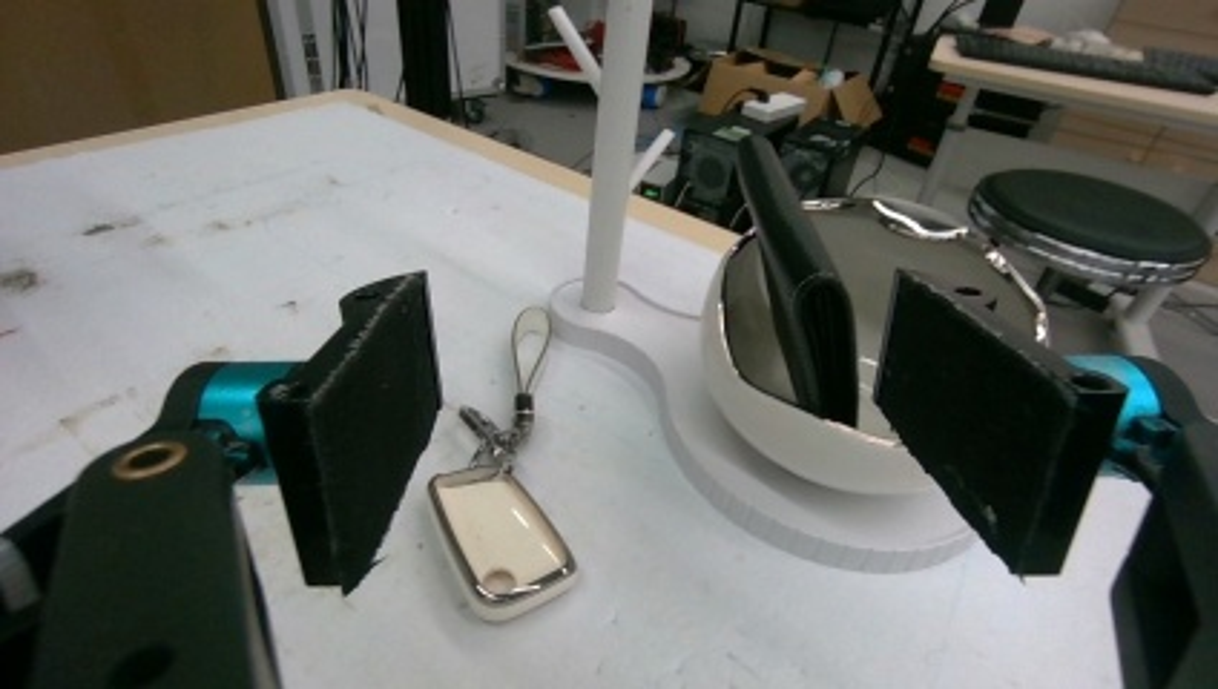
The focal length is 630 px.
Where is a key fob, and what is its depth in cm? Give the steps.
Location: (509, 555)
Endpoints: (453, 558), (540, 515)
Size in the image = √((540 - 453)² + (558 - 515)²) = 97 px
Real size ≈ 3.7 cm
Distance = focal length × real size / size in the image = 630 × 3.7 / 97 = 24.0 cm
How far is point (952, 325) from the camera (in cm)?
9.2
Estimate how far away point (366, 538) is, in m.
0.082
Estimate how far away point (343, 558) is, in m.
0.076
